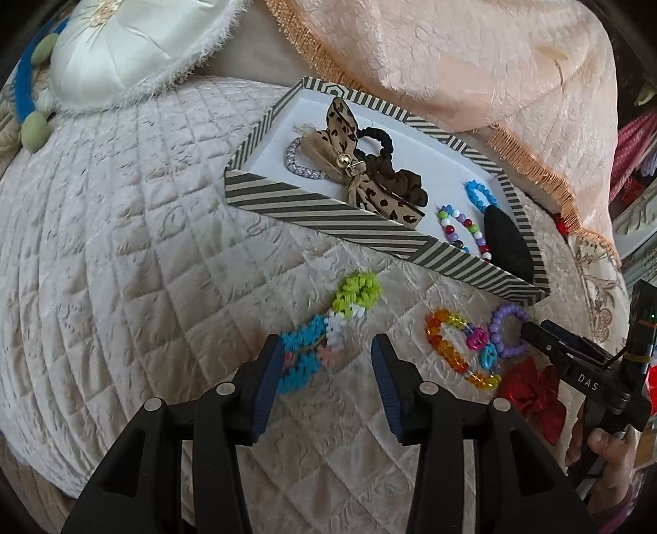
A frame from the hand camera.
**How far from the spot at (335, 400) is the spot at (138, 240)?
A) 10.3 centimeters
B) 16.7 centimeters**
B) 16.7 centimeters

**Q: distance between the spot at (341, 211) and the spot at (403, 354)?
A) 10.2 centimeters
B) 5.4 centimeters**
A) 10.2 centimeters

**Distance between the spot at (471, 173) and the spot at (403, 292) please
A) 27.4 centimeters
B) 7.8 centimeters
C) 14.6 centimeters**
A) 27.4 centimeters

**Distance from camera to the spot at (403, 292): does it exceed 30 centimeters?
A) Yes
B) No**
B) No

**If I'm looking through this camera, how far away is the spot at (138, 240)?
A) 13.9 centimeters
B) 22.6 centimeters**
A) 13.9 centimeters

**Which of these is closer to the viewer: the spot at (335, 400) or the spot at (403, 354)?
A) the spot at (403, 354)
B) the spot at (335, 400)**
B) the spot at (335, 400)

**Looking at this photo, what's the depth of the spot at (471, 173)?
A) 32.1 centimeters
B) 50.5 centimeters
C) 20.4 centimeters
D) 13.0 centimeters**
A) 32.1 centimeters

